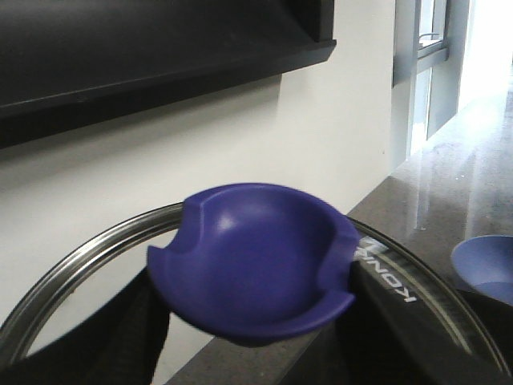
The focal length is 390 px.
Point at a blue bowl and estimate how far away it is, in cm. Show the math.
Location: (252, 270)
Edges: (147, 254), (348, 273)
Apparent size = √((348 - 147)² + (273 - 254)²) = 202 px
True size ≈ 5.4 cm
Depth = focal length · true size / apparent size = 390 · 5.4 / 202 = 10.4 cm
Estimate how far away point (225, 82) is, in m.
0.323
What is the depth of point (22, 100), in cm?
20.6
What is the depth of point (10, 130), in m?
0.203
